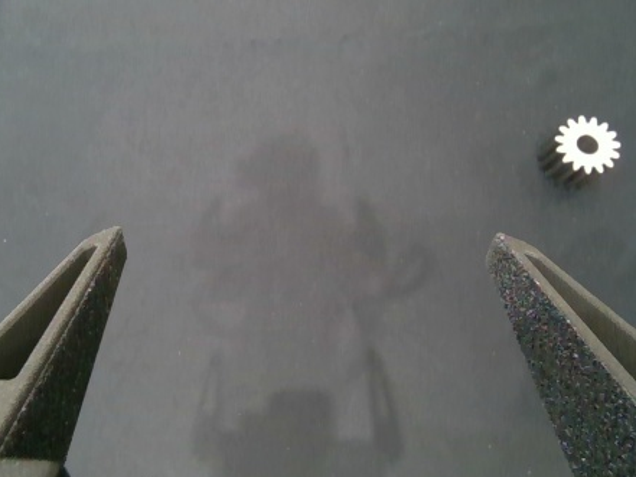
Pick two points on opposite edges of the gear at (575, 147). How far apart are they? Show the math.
Actual size ≈ 3.8 cm
Edge pixels: (559, 127), (595, 171)
Size in the image = √((595 - 559)² + (171 - 127)²) = 57 px
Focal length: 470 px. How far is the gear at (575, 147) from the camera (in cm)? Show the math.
Depth = focal length · actual size / size in the image = 470 · 3.8 / 57 = 31.3 cm
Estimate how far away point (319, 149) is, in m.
0.354
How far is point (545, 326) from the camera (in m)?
0.099
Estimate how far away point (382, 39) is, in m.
0.373
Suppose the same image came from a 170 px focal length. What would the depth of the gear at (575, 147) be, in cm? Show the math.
Depth = focal length · actual size / size in the image = 170 · 3.8 / 57 = 11.3 cm
